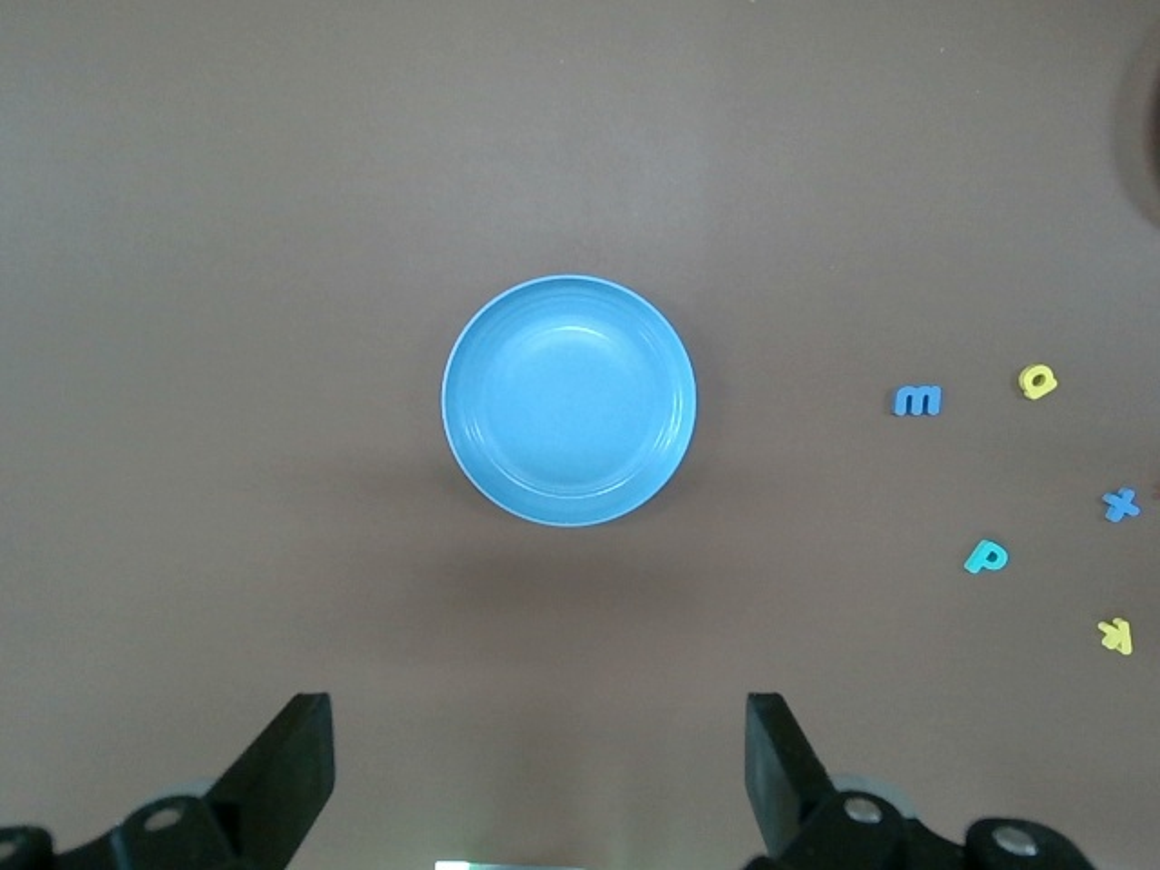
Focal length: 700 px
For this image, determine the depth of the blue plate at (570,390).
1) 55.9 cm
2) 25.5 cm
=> 1) 55.9 cm
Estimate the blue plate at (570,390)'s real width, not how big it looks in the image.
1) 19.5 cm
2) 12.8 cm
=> 1) 19.5 cm
